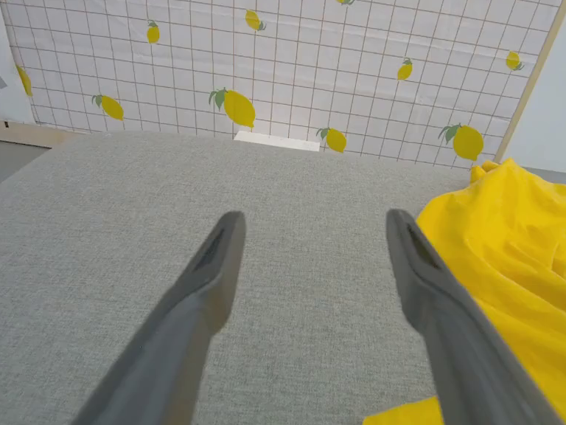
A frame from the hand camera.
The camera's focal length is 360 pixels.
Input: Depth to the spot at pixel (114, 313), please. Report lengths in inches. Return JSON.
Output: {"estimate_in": 8.6}
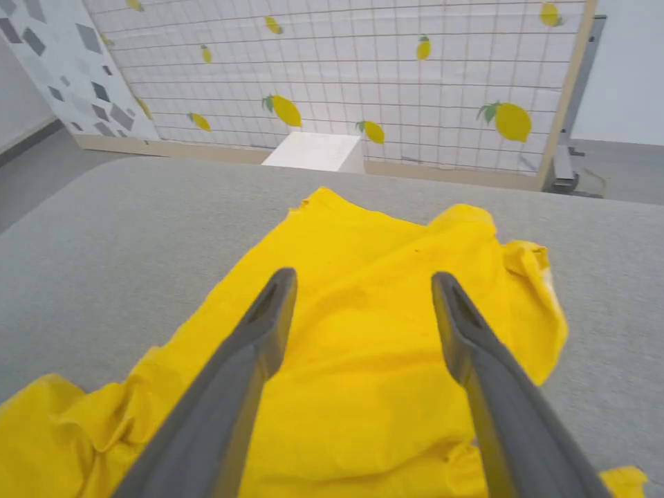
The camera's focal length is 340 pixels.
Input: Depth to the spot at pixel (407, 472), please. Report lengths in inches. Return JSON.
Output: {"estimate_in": 6.9}
